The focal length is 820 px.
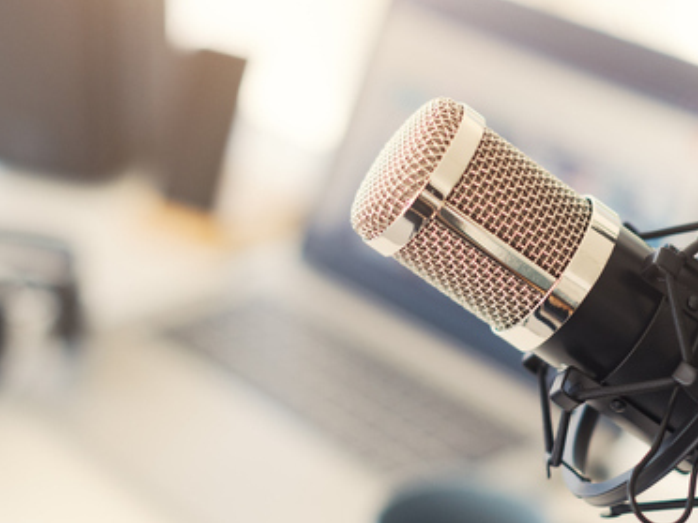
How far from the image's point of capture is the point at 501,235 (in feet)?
0.81

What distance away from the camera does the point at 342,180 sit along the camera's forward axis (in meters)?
0.83

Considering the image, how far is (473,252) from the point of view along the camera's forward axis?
25 cm

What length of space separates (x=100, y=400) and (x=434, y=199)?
49cm

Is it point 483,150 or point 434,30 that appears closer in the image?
point 483,150

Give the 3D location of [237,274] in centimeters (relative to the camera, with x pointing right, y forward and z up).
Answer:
(-12, 86, -1)

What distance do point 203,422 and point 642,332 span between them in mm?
458

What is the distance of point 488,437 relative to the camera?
0.65 metres

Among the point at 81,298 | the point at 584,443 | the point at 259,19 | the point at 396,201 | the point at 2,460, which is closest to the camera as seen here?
the point at 396,201

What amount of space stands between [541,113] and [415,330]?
23cm

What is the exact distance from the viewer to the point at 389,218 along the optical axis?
24 centimetres

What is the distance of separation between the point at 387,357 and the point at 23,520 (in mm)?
325

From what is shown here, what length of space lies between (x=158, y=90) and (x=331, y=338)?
1.49ft

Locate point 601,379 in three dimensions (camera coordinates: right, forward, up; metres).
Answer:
(0.08, 0.26, -0.04)

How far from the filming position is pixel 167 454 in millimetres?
610

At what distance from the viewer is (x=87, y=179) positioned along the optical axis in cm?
100

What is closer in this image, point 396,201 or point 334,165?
point 396,201

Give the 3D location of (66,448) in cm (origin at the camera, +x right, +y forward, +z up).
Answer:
(-21, 62, -14)

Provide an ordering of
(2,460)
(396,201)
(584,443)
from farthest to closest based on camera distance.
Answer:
(2,460)
(584,443)
(396,201)

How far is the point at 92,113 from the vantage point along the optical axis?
96 cm

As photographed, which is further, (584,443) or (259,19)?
(259,19)

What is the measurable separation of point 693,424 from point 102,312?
640mm

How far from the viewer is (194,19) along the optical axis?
114 centimetres
